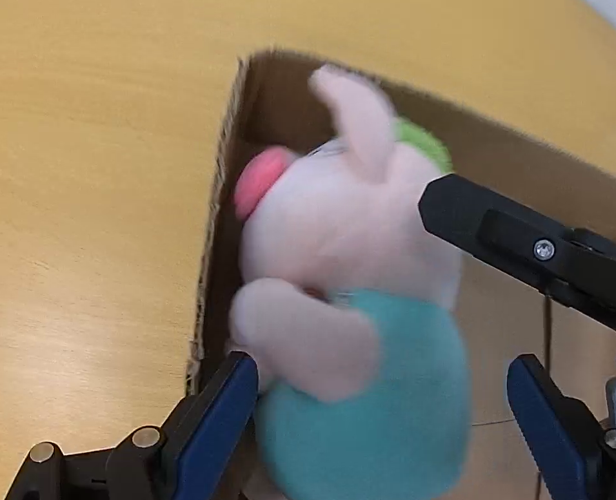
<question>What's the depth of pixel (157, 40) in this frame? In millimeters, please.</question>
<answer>242 mm.</answer>
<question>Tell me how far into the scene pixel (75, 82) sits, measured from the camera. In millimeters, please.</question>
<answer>218 mm or so.</answer>
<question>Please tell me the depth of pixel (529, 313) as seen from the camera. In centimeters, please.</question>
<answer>Looks like 27.5 cm.</answer>
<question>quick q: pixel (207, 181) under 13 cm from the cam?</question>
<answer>No.</answer>
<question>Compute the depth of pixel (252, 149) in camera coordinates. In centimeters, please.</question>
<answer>It's about 23.7 cm away.</answer>
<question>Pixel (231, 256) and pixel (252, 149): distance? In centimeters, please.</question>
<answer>Looks like 6.8 cm.</answer>
